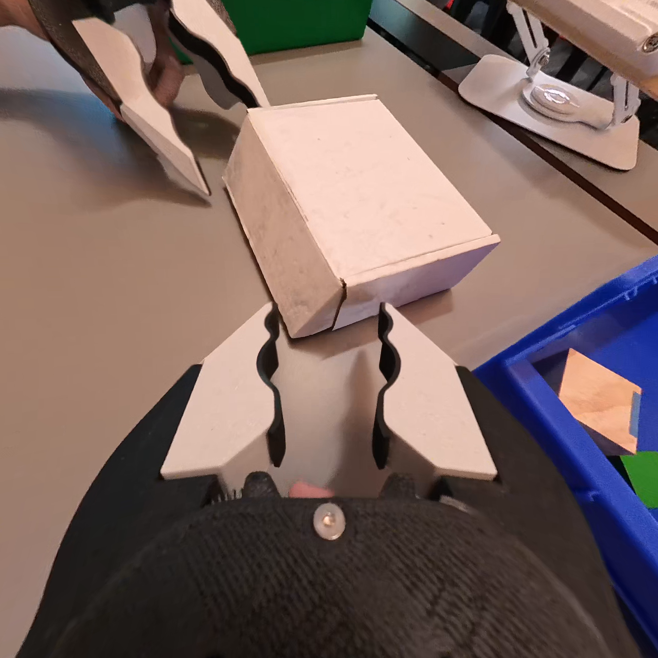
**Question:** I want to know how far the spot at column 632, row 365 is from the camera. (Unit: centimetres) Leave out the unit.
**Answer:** 19.9

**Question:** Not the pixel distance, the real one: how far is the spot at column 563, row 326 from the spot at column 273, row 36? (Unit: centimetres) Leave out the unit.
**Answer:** 42.5

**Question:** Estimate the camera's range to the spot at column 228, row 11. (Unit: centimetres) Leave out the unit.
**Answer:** 27.8

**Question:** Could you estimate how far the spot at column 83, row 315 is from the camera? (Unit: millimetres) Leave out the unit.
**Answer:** 165

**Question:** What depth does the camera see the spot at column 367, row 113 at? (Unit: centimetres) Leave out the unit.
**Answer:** 20.3

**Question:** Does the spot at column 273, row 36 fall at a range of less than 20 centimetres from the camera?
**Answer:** nope

